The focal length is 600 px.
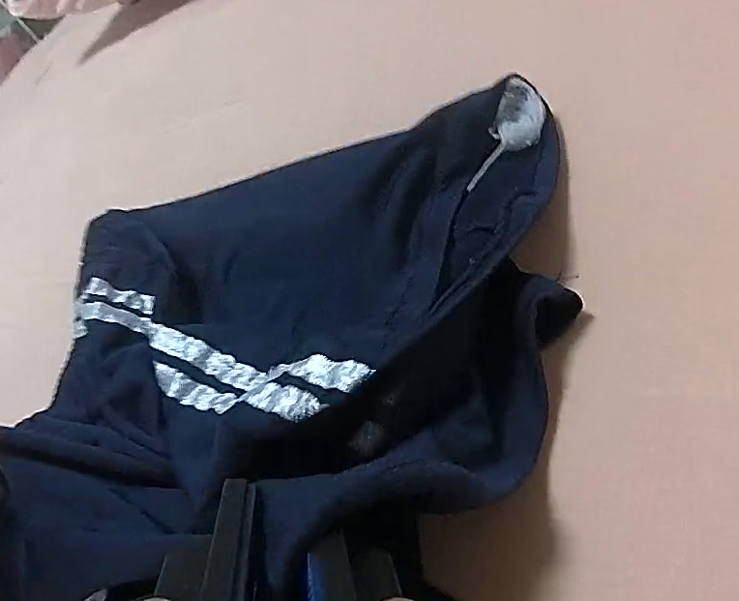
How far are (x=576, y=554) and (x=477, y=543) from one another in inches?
1.19

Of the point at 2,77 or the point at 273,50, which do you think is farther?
the point at 2,77

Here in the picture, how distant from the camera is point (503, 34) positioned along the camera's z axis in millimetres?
315

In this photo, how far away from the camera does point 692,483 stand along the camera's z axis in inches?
5.71

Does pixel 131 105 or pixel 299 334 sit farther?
pixel 131 105

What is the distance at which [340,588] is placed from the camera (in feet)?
0.27

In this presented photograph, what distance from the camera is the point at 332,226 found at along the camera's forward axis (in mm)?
256

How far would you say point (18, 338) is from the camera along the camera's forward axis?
0.37 metres

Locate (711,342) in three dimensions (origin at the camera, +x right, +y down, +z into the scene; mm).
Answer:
(109, 11, 166)

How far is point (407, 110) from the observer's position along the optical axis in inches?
12.20

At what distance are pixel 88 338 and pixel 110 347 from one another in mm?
20

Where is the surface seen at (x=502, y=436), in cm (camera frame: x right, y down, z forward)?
(4.1, 4.0, 17.3)

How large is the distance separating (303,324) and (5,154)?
2.209 ft

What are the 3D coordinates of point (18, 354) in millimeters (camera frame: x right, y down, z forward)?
(-237, 35, 354)

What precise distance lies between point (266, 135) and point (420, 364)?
240 millimetres

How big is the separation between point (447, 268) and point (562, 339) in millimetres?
49

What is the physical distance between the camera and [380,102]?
327 mm

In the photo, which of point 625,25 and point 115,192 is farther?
point 115,192

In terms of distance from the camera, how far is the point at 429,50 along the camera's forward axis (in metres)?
0.34

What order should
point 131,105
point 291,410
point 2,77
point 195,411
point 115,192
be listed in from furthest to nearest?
point 2,77, point 131,105, point 115,192, point 195,411, point 291,410

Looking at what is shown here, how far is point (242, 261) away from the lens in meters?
0.28

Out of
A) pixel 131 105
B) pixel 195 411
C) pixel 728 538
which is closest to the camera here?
pixel 728 538

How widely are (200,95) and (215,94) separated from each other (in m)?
0.03
